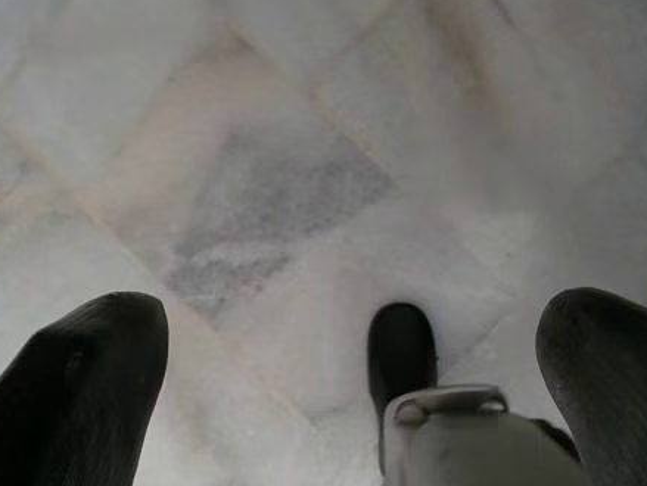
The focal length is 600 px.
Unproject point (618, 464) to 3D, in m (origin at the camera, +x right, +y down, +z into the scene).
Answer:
(0.039, 0.029, 0.078)

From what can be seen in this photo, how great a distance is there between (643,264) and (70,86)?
0.641 m

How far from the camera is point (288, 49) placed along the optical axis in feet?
2.125

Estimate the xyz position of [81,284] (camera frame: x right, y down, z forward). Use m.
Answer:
(-0.266, 0.047, 0.654)

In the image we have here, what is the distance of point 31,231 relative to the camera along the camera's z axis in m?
0.659

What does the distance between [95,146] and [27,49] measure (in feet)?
0.439

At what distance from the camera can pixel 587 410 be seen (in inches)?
3.39

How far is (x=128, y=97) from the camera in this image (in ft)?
2.154

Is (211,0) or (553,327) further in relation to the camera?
(211,0)

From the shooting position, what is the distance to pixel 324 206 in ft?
2.103

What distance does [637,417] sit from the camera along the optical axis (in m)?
0.073

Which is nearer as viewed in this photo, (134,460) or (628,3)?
(134,460)

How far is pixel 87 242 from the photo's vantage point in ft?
2.148

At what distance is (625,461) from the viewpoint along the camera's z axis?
0.248 feet

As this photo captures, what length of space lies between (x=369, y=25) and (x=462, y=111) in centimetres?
13.3

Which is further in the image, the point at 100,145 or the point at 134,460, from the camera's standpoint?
the point at 100,145

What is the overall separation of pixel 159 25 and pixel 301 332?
365mm

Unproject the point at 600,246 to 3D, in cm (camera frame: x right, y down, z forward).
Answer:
(28.8, 0.4, 62.5)

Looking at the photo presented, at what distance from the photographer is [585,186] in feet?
2.057

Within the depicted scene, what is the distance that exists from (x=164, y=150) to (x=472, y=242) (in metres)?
0.343

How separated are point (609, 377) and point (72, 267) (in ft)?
2.149
